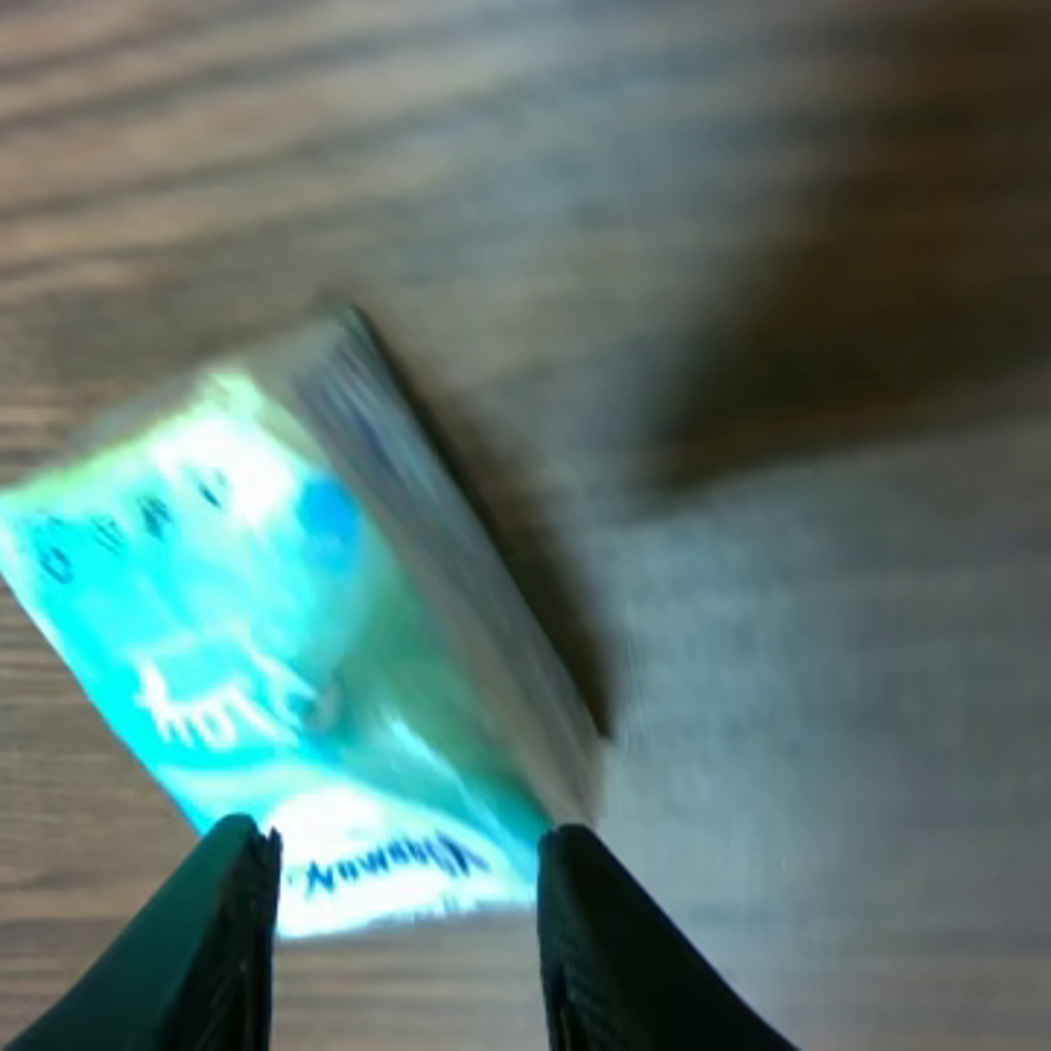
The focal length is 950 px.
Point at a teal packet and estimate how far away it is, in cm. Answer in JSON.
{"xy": [258, 579], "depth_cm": 9.9}
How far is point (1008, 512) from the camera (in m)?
0.10
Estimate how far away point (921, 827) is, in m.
0.12
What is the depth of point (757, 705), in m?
0.12
